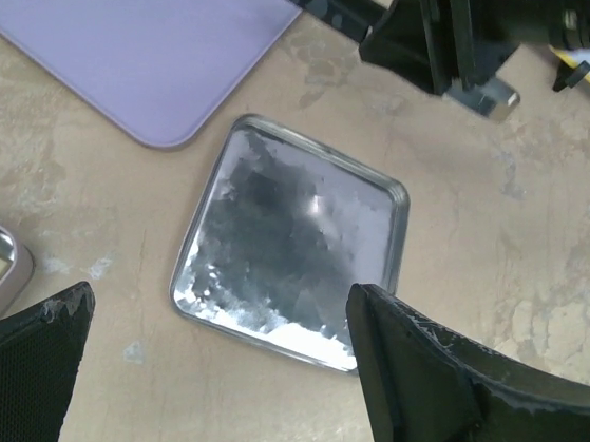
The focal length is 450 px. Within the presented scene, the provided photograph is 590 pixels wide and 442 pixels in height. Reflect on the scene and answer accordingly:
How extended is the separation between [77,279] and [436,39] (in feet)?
0.951

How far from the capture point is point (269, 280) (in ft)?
1.244

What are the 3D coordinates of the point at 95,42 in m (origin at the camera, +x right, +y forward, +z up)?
(-0.172, 0.372, 0.153)

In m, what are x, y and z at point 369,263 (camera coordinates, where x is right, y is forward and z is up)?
(0.066, 0.419, -0.038)

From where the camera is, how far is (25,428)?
98 mm

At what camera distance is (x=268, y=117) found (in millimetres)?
421

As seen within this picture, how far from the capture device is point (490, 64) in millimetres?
262

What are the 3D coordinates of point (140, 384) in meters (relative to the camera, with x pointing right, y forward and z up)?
(-0.115, 0.327, -0.121)

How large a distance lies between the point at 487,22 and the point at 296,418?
1.000 ft

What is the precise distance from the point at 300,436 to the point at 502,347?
8.76 inches

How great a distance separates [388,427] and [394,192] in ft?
1.133

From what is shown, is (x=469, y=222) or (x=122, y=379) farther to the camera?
(x=469, y=222)

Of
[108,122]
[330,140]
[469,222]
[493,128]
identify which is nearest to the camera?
[108,122]

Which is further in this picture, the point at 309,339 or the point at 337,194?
the point at 337,194

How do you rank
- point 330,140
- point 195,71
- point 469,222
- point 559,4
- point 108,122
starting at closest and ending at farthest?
point 559,4 < point 108,122 < point 195,71 < point 330,140 < point 469,222

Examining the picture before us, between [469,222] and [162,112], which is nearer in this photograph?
[162,112]

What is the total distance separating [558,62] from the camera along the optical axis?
591 mm

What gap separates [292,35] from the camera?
453mm

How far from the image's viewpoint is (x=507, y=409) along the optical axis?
0.070 meters

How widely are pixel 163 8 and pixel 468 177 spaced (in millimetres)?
348

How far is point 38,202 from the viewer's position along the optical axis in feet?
1.077

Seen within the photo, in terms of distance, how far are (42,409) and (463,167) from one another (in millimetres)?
467

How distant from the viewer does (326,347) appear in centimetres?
38.3
